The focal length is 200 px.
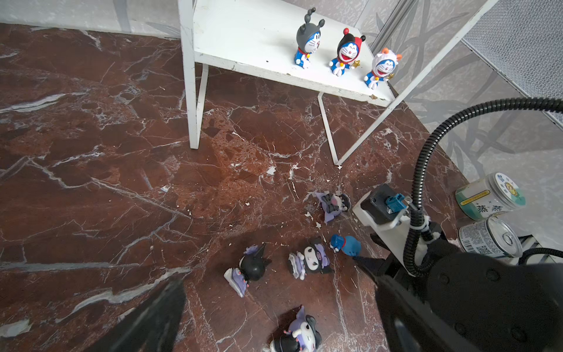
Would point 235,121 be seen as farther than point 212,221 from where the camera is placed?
Yes

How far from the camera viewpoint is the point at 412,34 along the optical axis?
680 mm

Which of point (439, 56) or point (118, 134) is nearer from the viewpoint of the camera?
point (439, 56)

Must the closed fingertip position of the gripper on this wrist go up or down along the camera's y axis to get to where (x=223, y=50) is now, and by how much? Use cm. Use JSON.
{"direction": "up", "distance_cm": 18.4}

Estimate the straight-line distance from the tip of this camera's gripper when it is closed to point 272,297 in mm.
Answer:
205

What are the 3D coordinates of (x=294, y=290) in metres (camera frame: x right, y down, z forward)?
(0.020, 0.154, 0.282)

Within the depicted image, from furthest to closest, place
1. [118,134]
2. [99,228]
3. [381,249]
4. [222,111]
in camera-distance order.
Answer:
[222,111] > [381,249] > [118,134] > [99,228]

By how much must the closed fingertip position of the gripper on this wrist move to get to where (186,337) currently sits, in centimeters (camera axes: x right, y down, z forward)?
(-10.6, 12.2, 13.0)

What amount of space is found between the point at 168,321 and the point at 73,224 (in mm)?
260

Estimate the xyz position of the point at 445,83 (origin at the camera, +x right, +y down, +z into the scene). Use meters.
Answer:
(0.523, -0.272, 0.626)

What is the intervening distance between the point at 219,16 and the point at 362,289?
0.42 m

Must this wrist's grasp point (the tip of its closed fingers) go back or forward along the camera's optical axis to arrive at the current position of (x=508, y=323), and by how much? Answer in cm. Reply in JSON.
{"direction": "forward", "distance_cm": 1.8}

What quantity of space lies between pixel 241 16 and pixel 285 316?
1.269 feet

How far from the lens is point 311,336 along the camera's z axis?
0.762 feet

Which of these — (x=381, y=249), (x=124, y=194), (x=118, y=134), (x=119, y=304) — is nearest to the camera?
(x=119, y=304)

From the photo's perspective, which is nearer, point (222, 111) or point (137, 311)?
point (137, 311)

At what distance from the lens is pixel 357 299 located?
304 millimetres

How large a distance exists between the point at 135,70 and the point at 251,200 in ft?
1.08

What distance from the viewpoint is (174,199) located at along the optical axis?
11.49 inches

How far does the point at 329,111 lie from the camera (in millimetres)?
511

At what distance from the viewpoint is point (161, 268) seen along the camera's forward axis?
248 millimetres

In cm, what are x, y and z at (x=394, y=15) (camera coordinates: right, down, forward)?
(40.0, -52.2, 69.3)

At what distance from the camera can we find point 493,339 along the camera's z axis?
11.5cm

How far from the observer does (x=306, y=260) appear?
280 millimetres

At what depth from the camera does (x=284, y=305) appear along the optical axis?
0.27 m

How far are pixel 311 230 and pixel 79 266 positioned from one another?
0.30 metres

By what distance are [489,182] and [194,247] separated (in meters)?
0.62
